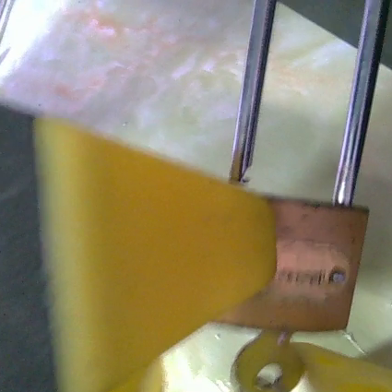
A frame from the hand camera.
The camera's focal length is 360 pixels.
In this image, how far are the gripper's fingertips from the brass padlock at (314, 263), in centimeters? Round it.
4
